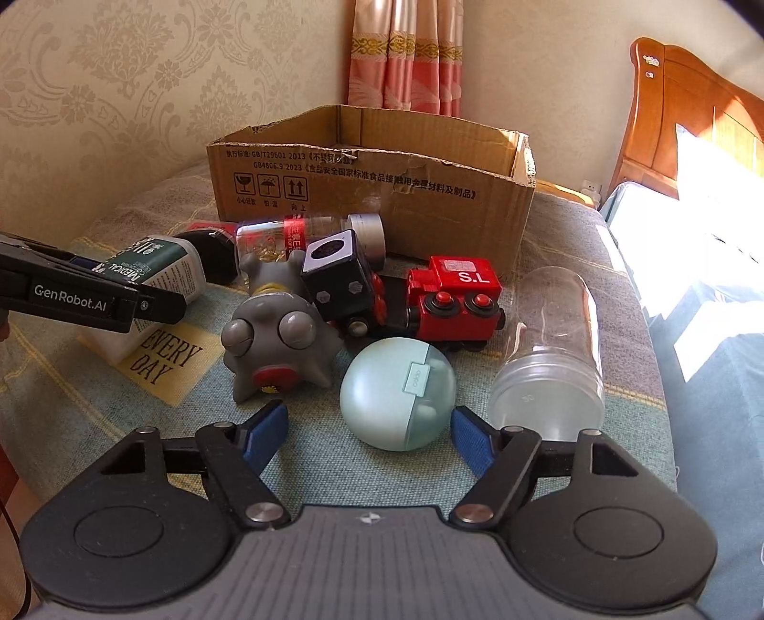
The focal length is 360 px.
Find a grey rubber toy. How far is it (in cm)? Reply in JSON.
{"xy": [277, 341], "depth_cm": 15.4}
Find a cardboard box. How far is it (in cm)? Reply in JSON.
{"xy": [449, 186], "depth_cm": 20.7}
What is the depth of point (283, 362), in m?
0.155
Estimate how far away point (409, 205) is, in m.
0.226
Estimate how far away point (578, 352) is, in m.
0.133
